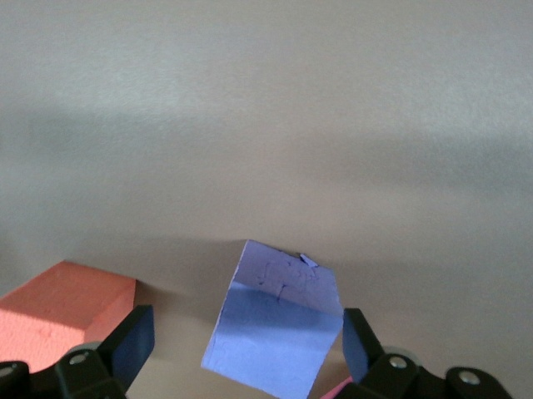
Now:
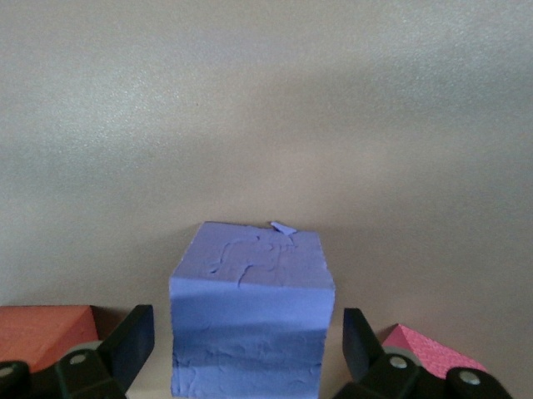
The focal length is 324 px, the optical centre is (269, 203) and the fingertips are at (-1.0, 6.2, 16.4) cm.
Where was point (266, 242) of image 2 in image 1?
[295, 269]
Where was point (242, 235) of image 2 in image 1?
[278, 259]
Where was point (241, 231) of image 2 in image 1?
[277, 255]
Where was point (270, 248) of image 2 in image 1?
[298, 275]
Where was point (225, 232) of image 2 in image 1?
[265, 252]
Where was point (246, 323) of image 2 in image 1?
[274, 327]
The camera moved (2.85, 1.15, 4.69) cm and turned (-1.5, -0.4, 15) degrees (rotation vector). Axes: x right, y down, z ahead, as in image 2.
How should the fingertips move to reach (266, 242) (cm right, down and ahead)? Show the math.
In image 1: (295, 269)
Lens distortion: small
Corrected for the turn = (295, 269) rotated by (1.5, 0.4, -15) degrees = (312, 251)
Disparity in x = 312 - 266 = 46 px
Pixels from centre = 312 - 269 = 43 px
Depth = (focal length * move right - pixels from centre * move ahead) / disparity = (324 * 2.85 - 43 * 4.69) / 46 = (923.4 - 201.67) / 46 = 721.73 / 46 = 15.7 cm
Right of the camera = (x - centre x) * depth / focal length = (266 - 269) * 15.7 / 324 = -0.1 cm
Down from the camera = (y - centre y) * depth / focal length = (242 - 203) * 15.7 / 324 = 1.9 cm
From the fingertips = (right, down, depth) - fingertips = (-0.1, 1.9, 15.7) - (-1.0, 6.2, 16.4) = (0.9, -4.3, -0.7) cm
Between the fingers? no
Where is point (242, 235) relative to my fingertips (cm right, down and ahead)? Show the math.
In image 1: (278, 259)
Lens distortion: small
Corrected for the turn = (278, 259) rotated by (1.5, 0.4, -15) degrees = (293, 246)
Disparity in x = 293 - 242 = 51 px
Pixels from centre = 293 - 269 = 24 px
Depth = (focal length * move right - pixels from centre * move ahead) / disparity = (324 * 2.85 - 24 * 4.69) / 51 = (923.4 - 112.56) / 51 = 810.84 / 51 = 15.9 cm
Right of the camera = (x - centre x) * depth / focal length = (242 - 269) * 15.9 / 324 = -1.3 cm
Down from the camera = (y - centre y) * depth / focal length = (235 - 203) * 15.9 / 324 = 1.6 cm
From the fingertips = (right, down, depth) - fingertips = (-1.3, 1.6, 15.9) - (-1.0, 6.2, 16.4) = (-0.3, -4.6, -0.5) cm
Between the fingers? no
